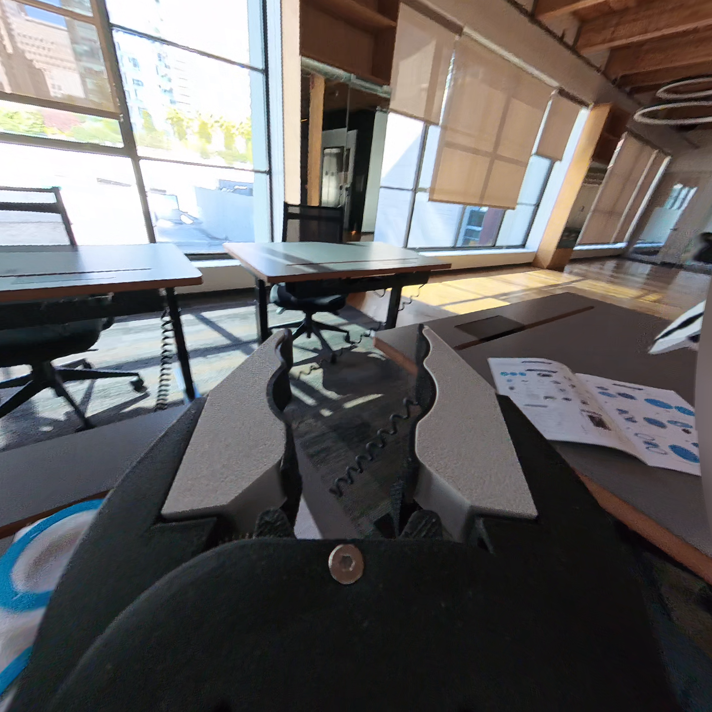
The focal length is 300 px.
The depth offset of the spot at pixel x=329, y=80 relative to the spot at pixel x=453, y=356 is 2.4 m.
The range from the camera to the spot at pixel x=79, y=240 is 2.6 m.
Depth-wise, the spot at pixel x=254, y=296 exceeds the spot at pixel x=361, y=669 by 3.2 m.
The actual distance between the spot at pixel x=79, y=240 and the spot at pixel x=541, y=3 is close to 5.8 m.
Of the spot at pixel x=238, y=94 and the spot at pixel x=541, y=3, the one nearer the lens is the spot at pixel x=238, y=94.
In the real scene, the spot at pixel x=453, y=356 and the spot at pixel x=254, y=296 are separated by 3.4 m, point to point.
